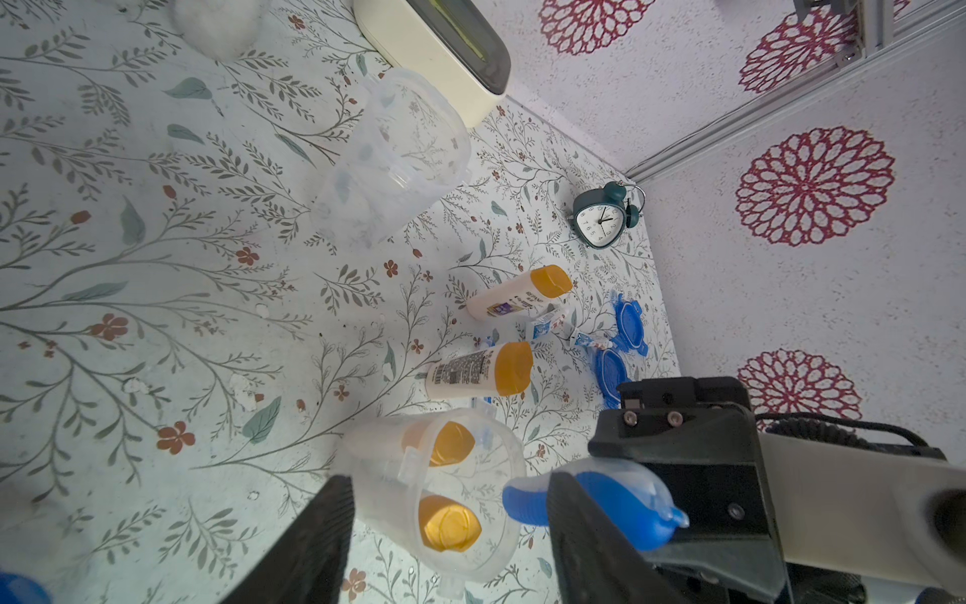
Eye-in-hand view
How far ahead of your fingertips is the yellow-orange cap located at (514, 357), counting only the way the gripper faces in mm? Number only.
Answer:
147
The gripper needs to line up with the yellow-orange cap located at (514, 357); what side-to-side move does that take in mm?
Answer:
42 right
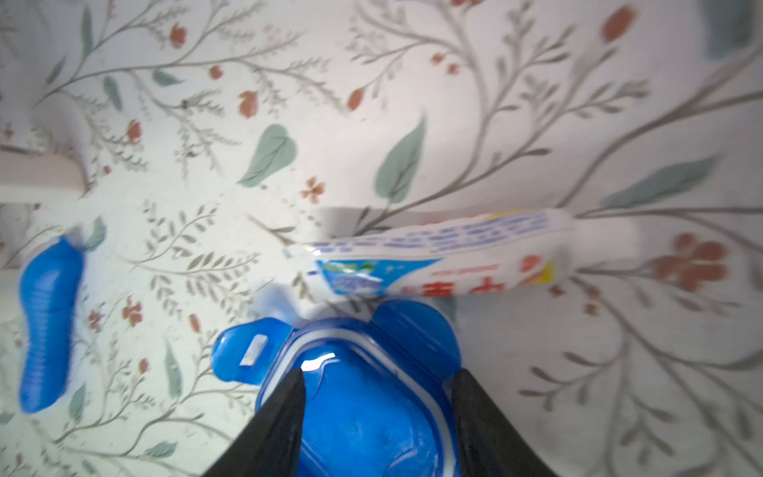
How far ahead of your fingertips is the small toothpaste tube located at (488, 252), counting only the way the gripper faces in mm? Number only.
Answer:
7
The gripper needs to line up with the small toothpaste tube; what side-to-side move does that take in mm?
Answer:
33 right
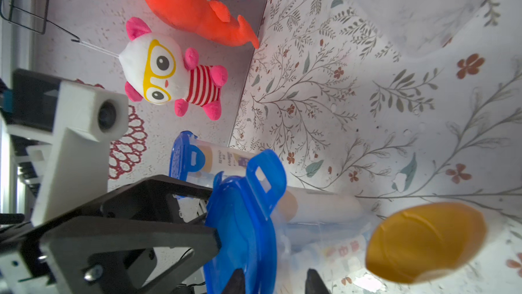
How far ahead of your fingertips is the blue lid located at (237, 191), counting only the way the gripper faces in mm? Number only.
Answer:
38
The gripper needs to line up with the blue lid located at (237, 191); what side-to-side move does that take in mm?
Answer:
24 left
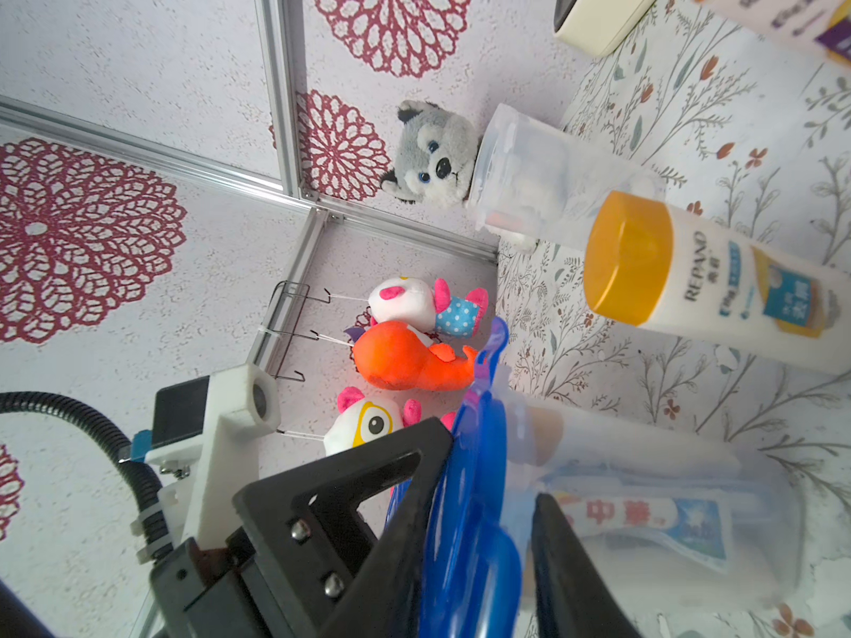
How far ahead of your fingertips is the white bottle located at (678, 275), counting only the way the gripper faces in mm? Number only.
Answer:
47
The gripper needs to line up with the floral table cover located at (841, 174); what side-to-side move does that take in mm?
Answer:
167 right
